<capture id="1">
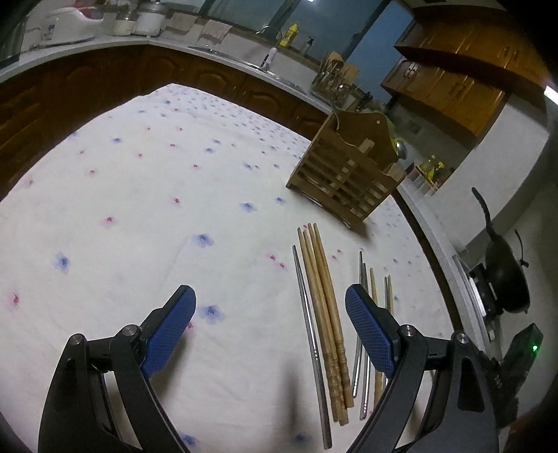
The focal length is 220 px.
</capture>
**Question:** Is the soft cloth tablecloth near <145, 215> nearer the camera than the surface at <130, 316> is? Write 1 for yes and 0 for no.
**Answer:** 0

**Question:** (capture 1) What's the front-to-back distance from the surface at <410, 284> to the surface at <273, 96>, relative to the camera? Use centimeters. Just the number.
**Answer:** 75.0

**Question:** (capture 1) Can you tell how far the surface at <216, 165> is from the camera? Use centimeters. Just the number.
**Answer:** 28.3

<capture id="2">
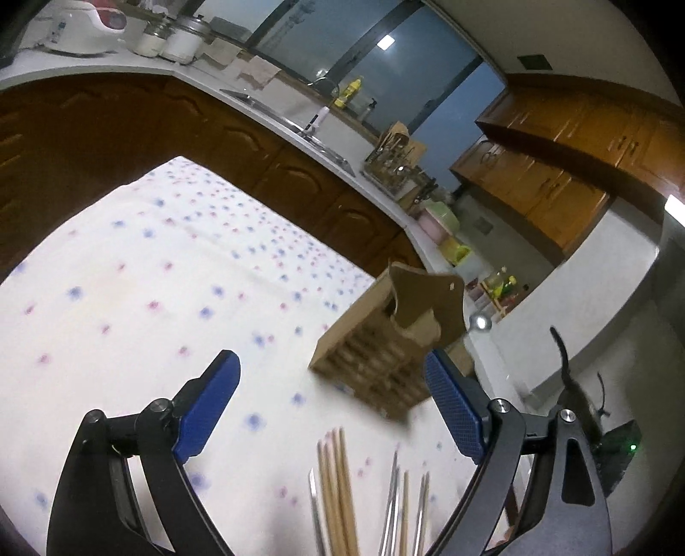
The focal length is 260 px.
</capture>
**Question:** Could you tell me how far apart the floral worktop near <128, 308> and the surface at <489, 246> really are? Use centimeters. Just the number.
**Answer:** 171.2

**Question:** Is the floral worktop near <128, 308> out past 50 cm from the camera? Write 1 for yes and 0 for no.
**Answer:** 0

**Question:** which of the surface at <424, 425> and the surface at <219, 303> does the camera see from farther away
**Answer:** surface at <424, 425>

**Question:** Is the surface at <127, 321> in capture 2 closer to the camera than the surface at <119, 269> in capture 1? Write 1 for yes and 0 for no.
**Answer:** 0

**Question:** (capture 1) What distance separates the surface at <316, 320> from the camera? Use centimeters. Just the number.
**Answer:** 19.6

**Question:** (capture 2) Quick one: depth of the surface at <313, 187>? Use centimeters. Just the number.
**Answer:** 117.5

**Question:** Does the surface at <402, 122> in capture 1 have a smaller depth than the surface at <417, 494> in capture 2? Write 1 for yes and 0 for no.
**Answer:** 0

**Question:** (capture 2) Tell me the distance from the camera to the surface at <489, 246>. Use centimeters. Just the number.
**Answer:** 141.4

